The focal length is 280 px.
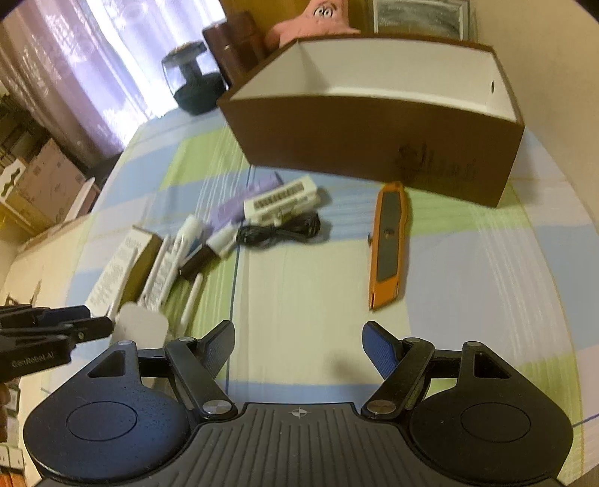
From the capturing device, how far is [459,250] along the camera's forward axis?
0.249 meters

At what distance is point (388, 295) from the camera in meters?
0.235

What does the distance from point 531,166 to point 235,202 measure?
1.342 feet

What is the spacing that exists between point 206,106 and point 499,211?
1.935 ft

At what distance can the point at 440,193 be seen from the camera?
283 millimetres

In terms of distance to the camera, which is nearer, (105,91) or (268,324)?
(268,324)

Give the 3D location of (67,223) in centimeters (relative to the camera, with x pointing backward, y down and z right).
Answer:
(-105.3, -18.2, -116.7)

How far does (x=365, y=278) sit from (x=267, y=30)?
0.566 metres

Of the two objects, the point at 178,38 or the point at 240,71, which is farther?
the point at 178,38

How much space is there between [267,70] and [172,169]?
242mm

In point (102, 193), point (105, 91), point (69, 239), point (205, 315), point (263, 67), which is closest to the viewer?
point (205, 315)

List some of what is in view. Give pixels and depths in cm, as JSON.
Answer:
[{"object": "orange plastic knife", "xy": [389, 244], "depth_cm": 25.4}, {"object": "smooth brown cardboard box", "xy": [374, 142], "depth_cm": 26.5}, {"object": "matt checked cloth", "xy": [299, 284], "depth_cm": 27.9}]

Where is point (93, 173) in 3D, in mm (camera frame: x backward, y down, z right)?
(-1569, -629, -1484)

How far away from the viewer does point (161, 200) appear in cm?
41.5

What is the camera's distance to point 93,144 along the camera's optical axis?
4.890ft

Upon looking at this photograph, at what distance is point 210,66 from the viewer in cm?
50.0

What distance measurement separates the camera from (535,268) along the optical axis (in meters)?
0.212

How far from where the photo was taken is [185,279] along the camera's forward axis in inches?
11.99
